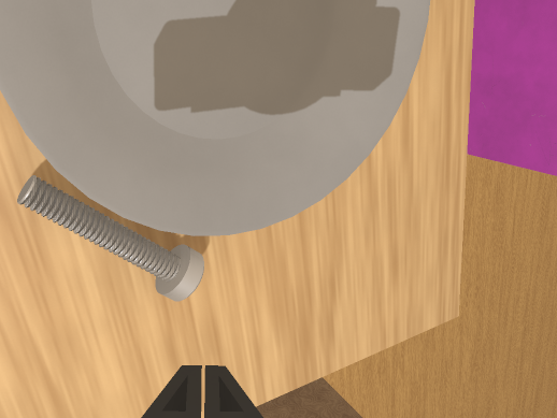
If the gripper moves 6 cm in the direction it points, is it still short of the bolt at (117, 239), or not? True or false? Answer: True.
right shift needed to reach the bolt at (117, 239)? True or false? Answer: False.
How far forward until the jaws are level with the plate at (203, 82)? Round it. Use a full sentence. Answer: Measured along the approach axis, the fingertips are short of the plate at (203, 82) by 18 cm.
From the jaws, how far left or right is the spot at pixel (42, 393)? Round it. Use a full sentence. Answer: The side offset from the fingertips to the spot at pixel (42, 393) works out to 9 cm left.
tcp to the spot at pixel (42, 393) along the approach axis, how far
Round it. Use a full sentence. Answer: Along where the gripper points, the separation between its tips and the spot at pixel (42, 393) is 13 cm.
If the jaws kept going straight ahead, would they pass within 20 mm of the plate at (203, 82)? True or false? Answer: False.
